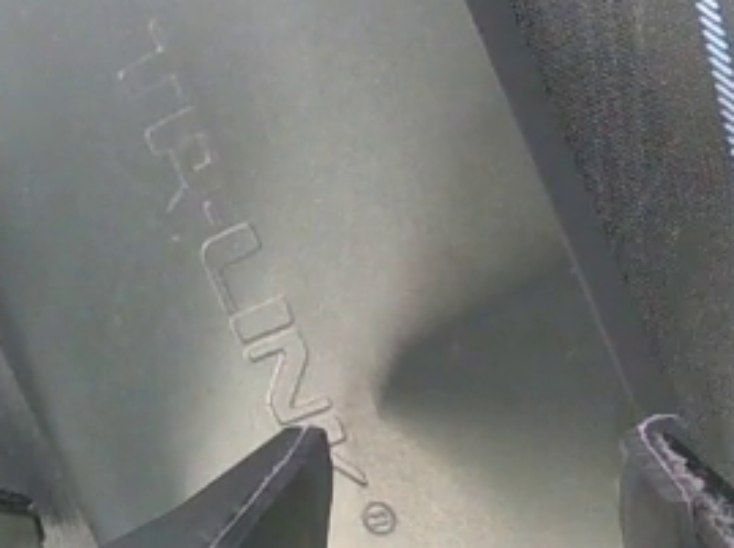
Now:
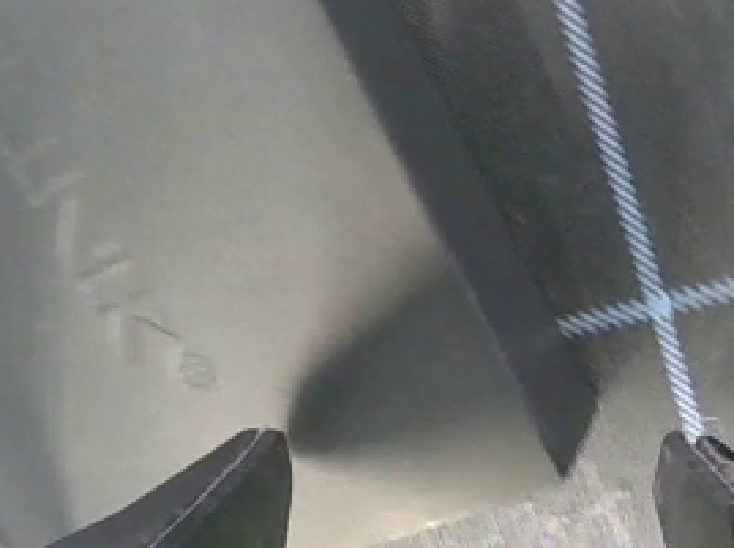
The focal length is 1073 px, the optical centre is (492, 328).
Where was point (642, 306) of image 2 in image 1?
out of view
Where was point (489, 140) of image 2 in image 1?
[669, 329]
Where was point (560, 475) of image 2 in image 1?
out of view
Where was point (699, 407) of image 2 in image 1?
out of view
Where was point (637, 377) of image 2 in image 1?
out of view
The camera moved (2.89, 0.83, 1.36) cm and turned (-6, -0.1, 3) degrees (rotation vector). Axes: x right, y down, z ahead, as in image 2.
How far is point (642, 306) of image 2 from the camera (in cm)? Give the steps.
Same point in image 1: out of view, so can't triangulate
Depth ≈ 16.1 cm
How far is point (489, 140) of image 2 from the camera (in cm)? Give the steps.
Same point in image 1: (669, 329)
Lens distortion: small
With the camera's turn undone = (669, 329) rotated by (6, 0.1, -3) degrees = (669, 207)
Shift in x = 669 - 489 = 180 px
Pixels from centre = 669 - 492 = 177 px
Depth = (focal length * move right - pixels from centre * move ahead) / shift = (1073 * 2.89 - 177 * 1.36) / 180 = (3100.97 - 240.72) / 180 = 2860.25 / 180 = 15.9 cm
